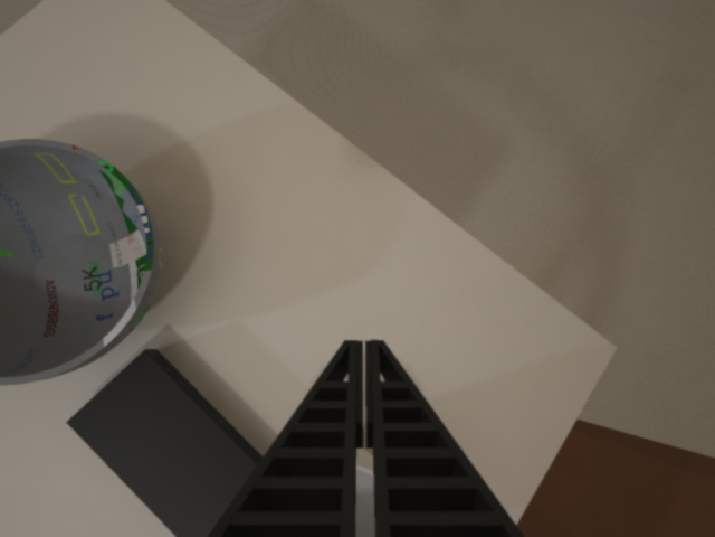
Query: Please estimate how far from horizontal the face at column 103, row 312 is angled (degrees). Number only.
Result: 32
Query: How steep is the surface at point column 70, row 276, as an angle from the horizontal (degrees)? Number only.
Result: 0
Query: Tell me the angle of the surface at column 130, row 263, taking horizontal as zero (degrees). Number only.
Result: 32
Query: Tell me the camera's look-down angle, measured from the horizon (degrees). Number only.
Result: 78
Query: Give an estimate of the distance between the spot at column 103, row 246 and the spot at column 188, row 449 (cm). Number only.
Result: 16.3
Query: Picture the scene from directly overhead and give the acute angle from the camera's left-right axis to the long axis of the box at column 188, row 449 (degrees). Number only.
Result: 44
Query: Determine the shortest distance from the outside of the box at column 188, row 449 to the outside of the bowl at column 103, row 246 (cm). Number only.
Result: 1.6
